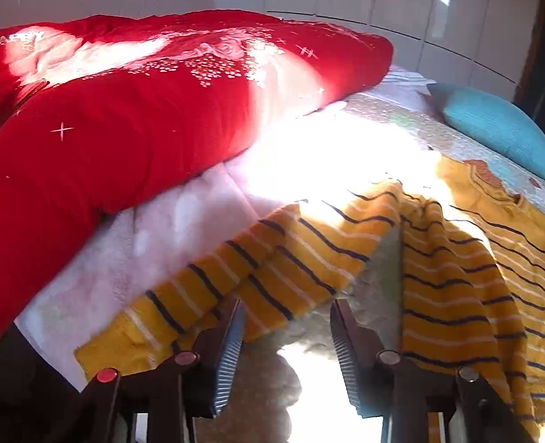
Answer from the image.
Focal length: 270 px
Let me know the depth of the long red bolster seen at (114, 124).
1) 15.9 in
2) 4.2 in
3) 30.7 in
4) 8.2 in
4
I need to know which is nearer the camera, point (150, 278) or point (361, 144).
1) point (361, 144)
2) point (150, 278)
2
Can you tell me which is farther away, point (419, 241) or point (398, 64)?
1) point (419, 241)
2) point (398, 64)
2
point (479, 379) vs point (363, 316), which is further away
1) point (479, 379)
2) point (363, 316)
2
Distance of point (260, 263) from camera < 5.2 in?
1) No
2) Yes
1
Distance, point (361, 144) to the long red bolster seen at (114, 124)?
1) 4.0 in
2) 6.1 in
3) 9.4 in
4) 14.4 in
4
